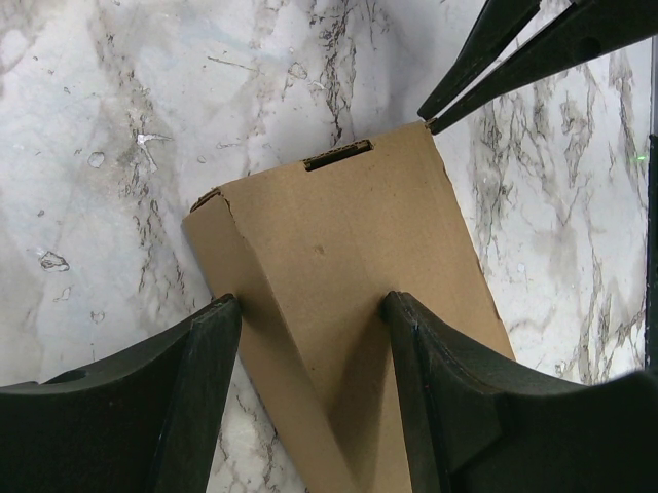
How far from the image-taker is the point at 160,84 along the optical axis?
0.167 metres

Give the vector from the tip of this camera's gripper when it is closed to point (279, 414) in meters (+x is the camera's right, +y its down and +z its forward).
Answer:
(-0.015, 0.048, 0.015)

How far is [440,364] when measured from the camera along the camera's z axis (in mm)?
83

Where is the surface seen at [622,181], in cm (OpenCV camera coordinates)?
(24.6, -6.0, 33.8)

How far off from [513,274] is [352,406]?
0.566 feet

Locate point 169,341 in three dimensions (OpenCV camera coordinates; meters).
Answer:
(-0.039, 0.021, 0.095)

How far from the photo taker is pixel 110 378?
0.072m

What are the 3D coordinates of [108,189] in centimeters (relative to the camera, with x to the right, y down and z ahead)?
(-8.7, -2.4, 15.5)

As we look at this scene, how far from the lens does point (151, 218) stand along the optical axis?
6.35 inches

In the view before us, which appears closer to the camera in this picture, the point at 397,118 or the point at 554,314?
the point at 397,118

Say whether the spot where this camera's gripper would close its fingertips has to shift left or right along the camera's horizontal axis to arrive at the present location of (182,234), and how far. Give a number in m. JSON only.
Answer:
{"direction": "left", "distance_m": 0.055}

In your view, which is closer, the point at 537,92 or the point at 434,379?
the point at 434,379

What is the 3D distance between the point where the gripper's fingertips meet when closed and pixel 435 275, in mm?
50

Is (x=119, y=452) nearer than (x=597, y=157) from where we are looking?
Yes

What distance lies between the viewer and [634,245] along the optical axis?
1.116 ft

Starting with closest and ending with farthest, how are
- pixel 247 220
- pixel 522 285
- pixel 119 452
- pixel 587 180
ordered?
pixel 119 452 → pixel 247 220 → pixel 522 285 → pixel 587 180

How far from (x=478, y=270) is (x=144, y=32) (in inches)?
6.78

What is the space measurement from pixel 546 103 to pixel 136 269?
297 mm

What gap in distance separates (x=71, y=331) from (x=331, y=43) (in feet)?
0.586

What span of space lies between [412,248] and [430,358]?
0.072 m

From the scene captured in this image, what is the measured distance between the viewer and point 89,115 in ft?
0.503

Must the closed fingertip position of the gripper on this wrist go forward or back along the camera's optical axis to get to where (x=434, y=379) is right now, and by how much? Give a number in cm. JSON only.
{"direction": "back", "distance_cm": 6.3}

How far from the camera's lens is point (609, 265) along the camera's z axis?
318 millimetres

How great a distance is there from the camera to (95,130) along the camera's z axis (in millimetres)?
154

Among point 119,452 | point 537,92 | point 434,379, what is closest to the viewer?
point 119,452

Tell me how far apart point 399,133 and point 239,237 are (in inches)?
3.02

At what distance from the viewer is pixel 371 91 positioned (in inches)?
8.62
